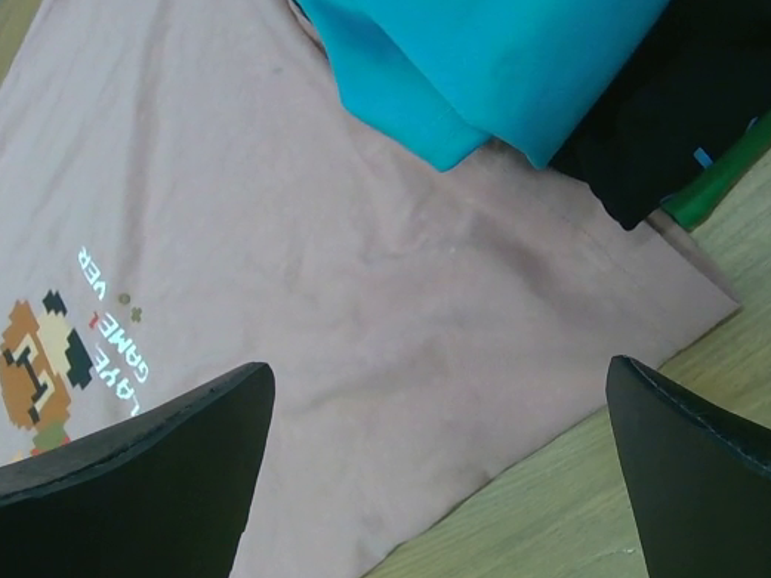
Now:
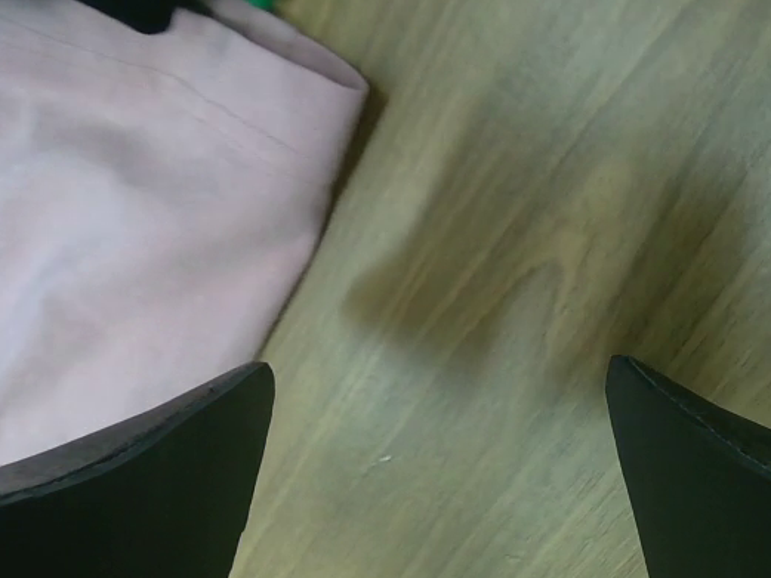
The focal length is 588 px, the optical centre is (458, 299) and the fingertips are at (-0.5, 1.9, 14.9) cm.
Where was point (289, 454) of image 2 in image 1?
[546, 517]
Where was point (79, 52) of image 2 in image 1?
[538, 203]
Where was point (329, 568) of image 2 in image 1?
out of view
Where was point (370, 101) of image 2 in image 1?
[736, 310]
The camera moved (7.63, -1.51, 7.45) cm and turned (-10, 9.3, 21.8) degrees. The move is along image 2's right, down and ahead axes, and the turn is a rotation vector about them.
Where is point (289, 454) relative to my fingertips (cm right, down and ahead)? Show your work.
In image 1: (546, 517)
Lens distortion: small
Without the rotation = (546, 517) rotated by (10, -9.3, -21.8) degrees = (501, 378)
Shift in x = 501 - 289 = 212 px
Pixels from centre = 501 - 458 = 43 px
Depth = (focal length × move right - pixels from centre × move ahead) / shift = (588 × 7.63 - 43 × 7.45) / 212 = (4486.44 - 320.35) / 212 = 4166.09 / 212 = 19.7 cm
Right of the camera = (x - centre x) × depth / focal length = (289 - 458) × 19.7 / 588 = -5.7 cm
Down from the camera = (y - centre y) × depth / focal length = (454 - 299) × 19.7 / 588 = 5.2 cm
From the fingertips = (right, down, depth) - fingertips = (-5.7, 5.2, 19.7) - (-0.5, 1.9, 14.9) = (-5.2, 3.3, 4.8) cm
Between the fingers? no
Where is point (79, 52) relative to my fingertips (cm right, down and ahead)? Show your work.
In image 1: (538, 203)
Lens distortion: small
Without the rotation = (538, 203) rotated by (10, -9.3, -21.8) degrees = (383, 90)
Shift in x = 383 - 79 = 304 px
Pixels from centre = 383 - 458 = -75 px
Depth = (focal length × move right - pixels from centre × move ahead) / shift = (588 × 7.63 - (-75) × 7.45) / 304 = (4486.44 - (-558.75)) / 304 = 5045.19 / 304 = 16.6 cm
Right of the camera ≈ -10.9 cm
Down from the camera ≈ -7.1 cm
From the fingertips = (right, down, depth) - fingertips = (-10.9, -7.1, 16.6) - (-0.5, 1.9, 14.9) = (-10.4, -9.0, 1.7) cm
Between the fingers? no
